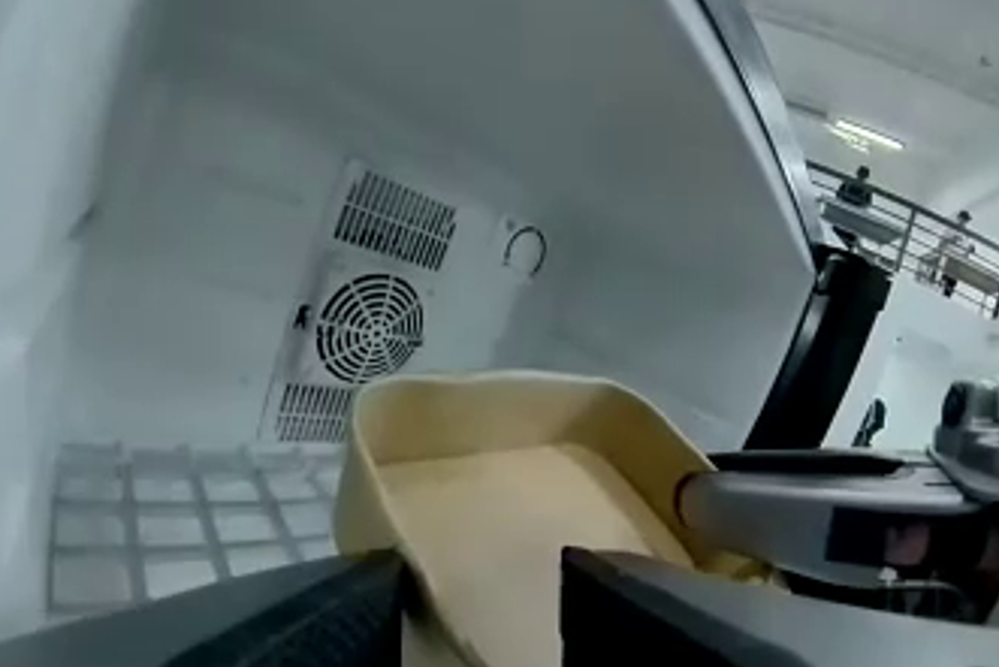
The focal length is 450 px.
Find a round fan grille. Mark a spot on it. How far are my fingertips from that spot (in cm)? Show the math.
Where the fingertips would meet: at (510, 532), depth ≈ 11.0 cm
Round fan grille: at (369, 321), depth ≈ 29.5 cm
Ahead = object depth − fingertip depth = 29.5 − 11.0 = 18.5 cm
Right of the fingertips ≈ -8.0 cm
Down from the fingertips ≈ -5.5 cm
Total distance = √(ahead² + right² + down²) = √(18.5² + (-8.0)² + (-5.5)²) = 20.9 cm
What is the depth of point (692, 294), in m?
0.33
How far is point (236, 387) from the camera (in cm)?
26.4
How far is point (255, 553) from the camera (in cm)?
17.9
